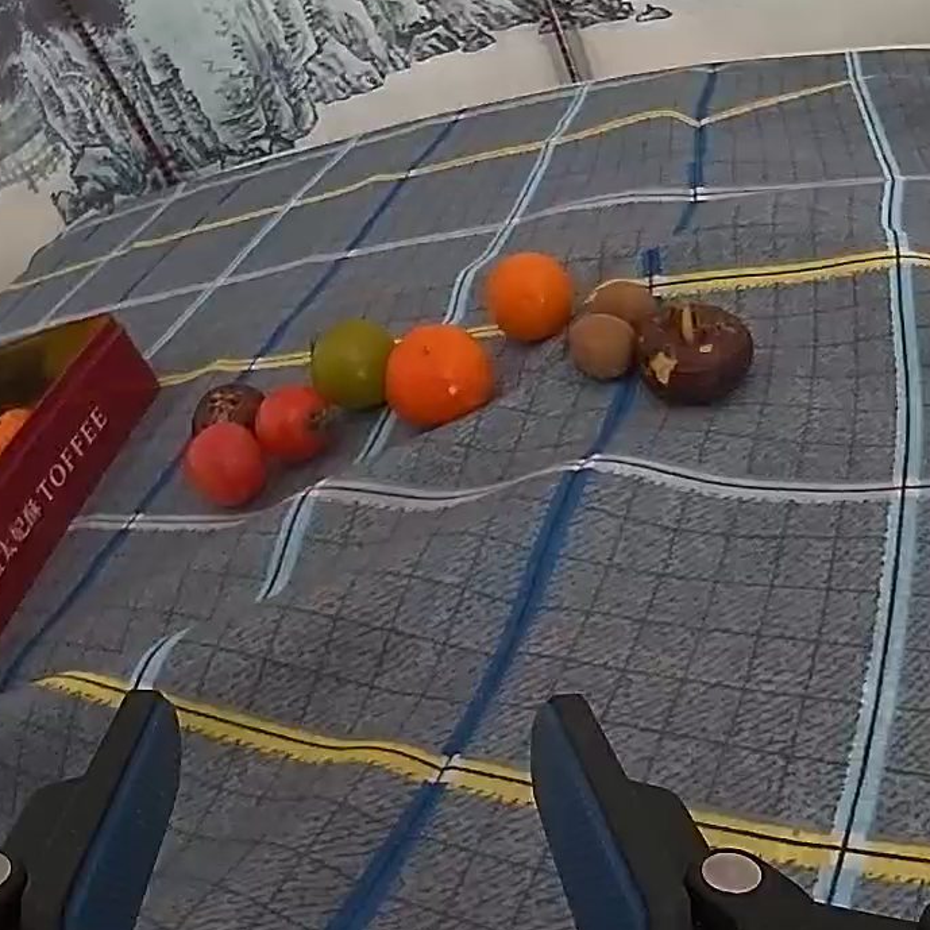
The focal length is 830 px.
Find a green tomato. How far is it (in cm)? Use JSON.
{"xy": [350, 354], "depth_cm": 33.0}
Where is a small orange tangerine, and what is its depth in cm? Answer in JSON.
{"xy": [440, 373], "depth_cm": 29.7}
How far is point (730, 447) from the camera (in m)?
0.24
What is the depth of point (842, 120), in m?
0.37
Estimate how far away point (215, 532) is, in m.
0.33
